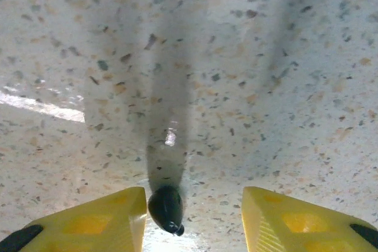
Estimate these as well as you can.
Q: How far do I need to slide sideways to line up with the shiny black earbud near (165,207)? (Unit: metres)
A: 0.010m to the left
